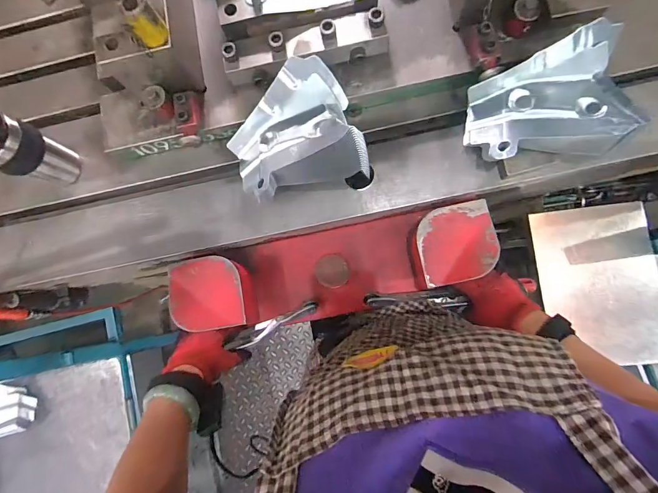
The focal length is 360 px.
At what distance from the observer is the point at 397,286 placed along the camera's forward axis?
0.63 meters

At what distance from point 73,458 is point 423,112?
3.845 ft

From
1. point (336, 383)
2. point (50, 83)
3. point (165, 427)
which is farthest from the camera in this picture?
point (50, 83)

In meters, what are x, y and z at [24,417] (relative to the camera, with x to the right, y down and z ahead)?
(-0.768, 0.433, 0.908)

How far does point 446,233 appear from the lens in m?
0.56

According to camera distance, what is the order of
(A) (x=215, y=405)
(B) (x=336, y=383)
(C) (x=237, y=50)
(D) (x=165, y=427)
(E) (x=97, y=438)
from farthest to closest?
(E) (x=97, y=438)
(C) (x=237, y=50)
(A) (x=215, y=405)
(D) (x=165, y=427)
(B) (x=336, y=383)

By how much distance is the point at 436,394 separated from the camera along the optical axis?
0.25 m

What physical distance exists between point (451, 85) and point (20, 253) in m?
0.80

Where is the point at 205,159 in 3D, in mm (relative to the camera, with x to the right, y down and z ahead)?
(-219, -155, 639)

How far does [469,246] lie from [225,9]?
512 mm

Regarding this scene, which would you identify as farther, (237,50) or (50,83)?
(50,83)

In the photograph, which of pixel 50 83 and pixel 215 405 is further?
pixel 50 83

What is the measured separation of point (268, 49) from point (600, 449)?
596mm

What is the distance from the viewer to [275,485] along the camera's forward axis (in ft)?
0.77

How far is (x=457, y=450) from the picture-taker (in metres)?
0.23

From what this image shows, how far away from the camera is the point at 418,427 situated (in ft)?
0.78

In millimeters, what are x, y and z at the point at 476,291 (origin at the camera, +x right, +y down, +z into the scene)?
(215, 66, 523)

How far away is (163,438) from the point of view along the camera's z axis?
415mm

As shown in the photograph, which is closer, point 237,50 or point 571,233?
point 237,50

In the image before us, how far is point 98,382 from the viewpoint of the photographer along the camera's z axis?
3.104 ft

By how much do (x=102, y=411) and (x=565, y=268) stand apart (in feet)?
3.89

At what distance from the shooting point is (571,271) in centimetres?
78.7

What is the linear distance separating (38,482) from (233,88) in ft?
3.55
